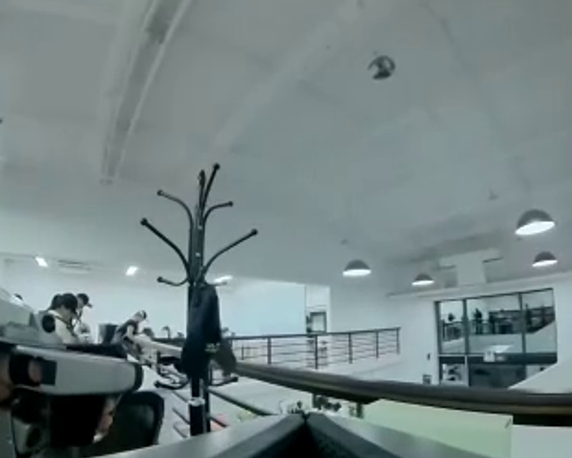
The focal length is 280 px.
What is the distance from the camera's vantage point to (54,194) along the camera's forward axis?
399.3cm

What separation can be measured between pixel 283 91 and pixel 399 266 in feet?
17.225

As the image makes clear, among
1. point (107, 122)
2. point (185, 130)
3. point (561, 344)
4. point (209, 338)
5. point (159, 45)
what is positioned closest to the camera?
point (209, 338)

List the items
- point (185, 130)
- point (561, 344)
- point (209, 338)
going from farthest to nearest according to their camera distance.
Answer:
point (561, 344), point (185, 130), point (209, 338)

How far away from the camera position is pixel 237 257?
534.0 centimetres

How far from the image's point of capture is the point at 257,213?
5.315 meters

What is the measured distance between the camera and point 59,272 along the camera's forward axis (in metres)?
5.438

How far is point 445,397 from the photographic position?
54.8 cm

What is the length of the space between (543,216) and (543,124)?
1.235 metres

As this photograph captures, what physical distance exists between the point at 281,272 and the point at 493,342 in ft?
18.340

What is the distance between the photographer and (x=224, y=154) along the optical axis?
4.008 m

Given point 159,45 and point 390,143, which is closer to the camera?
point 159,45

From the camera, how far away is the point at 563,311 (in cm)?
441.9

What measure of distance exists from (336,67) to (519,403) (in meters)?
3.013

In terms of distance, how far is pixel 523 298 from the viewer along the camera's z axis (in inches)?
209.22

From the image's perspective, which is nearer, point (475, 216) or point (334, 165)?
point (334, 165)

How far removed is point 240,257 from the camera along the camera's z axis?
17.584 feet

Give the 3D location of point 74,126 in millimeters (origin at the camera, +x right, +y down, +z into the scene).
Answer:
(-2542, -1322, 2968)

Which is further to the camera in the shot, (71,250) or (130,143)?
(71,250)

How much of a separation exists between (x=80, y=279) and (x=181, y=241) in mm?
2900

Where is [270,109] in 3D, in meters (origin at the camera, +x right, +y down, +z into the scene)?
(-0.191, -1.403, 3.254)

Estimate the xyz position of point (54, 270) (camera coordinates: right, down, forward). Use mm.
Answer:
(-5324, 740, 5405)

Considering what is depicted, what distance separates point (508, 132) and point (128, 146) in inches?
197.80
